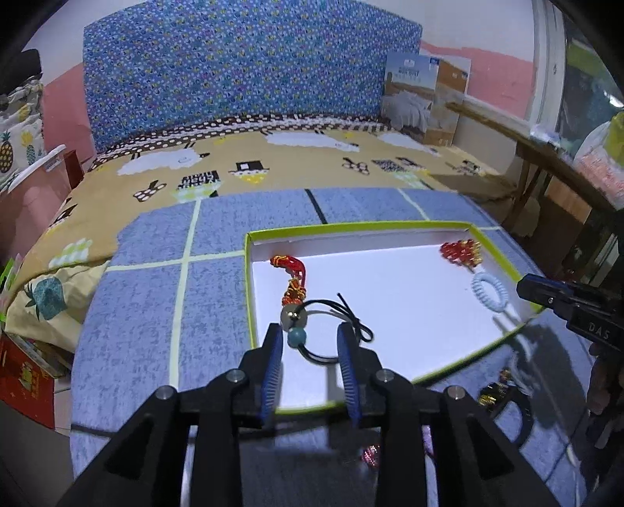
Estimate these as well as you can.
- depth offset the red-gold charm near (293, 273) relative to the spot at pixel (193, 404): 145 mm
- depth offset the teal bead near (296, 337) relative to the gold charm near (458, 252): -80 mm
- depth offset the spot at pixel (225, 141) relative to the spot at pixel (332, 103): -369 mm
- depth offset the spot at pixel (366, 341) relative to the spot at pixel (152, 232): -78 mm
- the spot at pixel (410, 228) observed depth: 245 mm
